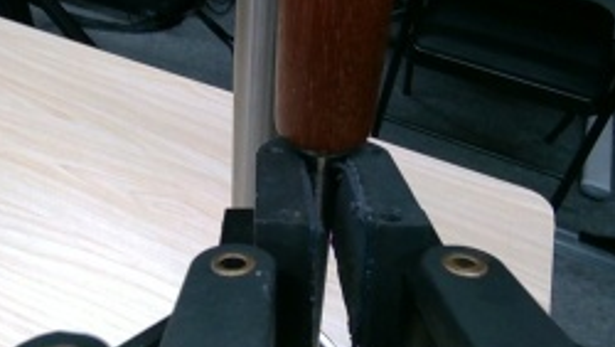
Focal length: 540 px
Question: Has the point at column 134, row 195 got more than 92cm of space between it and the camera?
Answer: No

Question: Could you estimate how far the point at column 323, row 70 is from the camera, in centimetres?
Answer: The range from the camera to the point at column 323, row 70 is 8.8cm.

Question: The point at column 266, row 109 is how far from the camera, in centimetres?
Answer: The point at column 266, row 109 is at a depth of 16.9cm.

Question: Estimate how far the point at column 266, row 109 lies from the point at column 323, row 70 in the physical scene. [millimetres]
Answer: distance from the point at column 323, row 70 to the point at column 266, row 109 is roughly 82mm

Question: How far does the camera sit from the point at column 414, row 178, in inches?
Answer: Along the camera's viewing axis, the point at column 414, row 178 is 19.9in out.

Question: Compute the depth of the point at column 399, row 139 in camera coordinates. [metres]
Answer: The point at column 399, row 139 is at a depth of 1.516m.

